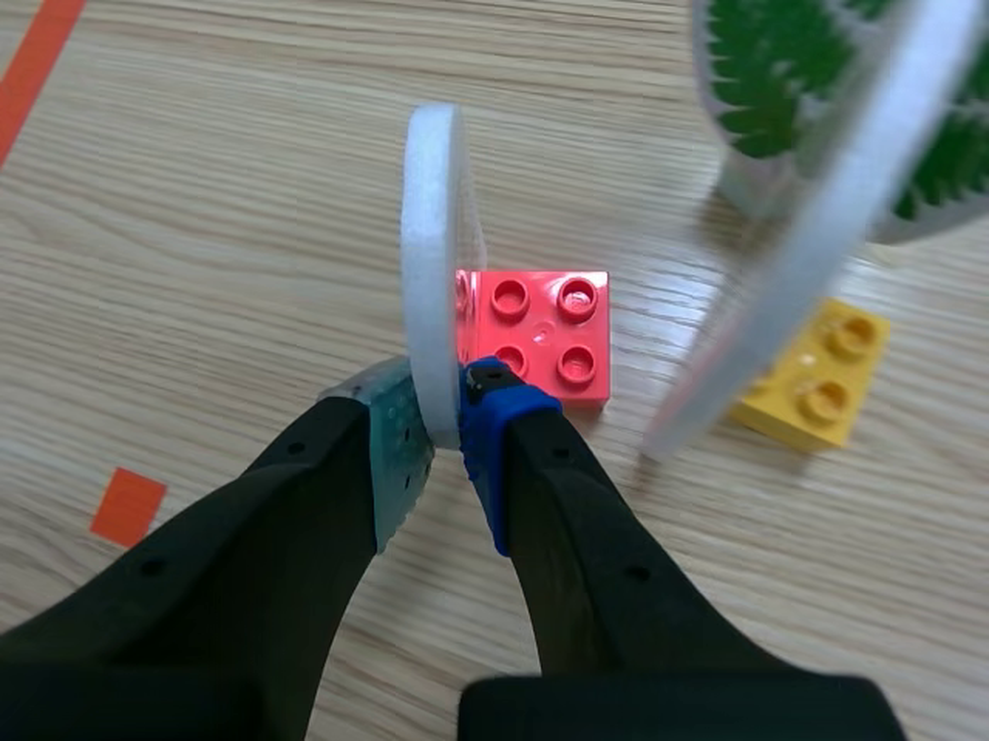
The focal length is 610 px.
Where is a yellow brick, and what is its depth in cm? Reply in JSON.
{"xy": [808, 397], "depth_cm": 13.1}
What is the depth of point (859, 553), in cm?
14.4
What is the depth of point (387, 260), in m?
0.183
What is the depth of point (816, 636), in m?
0.141
